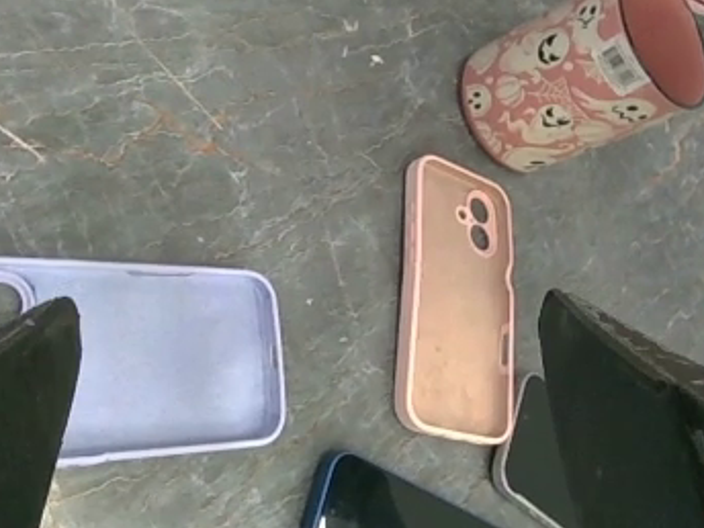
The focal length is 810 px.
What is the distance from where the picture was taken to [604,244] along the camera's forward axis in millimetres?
558

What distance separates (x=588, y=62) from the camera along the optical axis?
42.2 centimetres

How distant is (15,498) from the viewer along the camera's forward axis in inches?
4.64

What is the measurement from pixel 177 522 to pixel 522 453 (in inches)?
7.98

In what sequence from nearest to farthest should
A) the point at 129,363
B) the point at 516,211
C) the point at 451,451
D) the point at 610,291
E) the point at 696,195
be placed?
the point at 129,363 < the point at 451,451 < the point at 516,211 < the point at 610,291 < the point at 696,195

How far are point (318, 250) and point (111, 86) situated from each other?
0.126 m

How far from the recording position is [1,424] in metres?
0.112

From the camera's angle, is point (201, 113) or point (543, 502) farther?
point (543, 502)

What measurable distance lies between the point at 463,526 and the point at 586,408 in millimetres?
299

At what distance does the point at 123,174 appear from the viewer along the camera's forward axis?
1.112ft

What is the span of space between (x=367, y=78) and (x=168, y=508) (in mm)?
251

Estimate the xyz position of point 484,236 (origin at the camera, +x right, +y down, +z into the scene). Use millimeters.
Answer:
(77, -17, 476)

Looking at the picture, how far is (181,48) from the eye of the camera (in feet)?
1.222

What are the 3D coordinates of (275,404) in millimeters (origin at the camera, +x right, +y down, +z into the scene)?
(-34, 61, 357)

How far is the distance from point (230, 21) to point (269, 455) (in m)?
0.211

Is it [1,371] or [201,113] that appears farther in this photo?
[201,113]

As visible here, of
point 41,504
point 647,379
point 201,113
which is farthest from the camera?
point 201,113

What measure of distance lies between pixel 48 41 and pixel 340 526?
0.244m

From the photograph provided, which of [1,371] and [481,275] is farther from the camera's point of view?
[481,275]

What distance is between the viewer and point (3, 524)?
4.44 inches

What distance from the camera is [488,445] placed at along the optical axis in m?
0.442

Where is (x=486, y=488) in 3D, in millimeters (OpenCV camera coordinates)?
(70, 117, 434)

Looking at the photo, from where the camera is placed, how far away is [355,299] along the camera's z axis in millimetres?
406
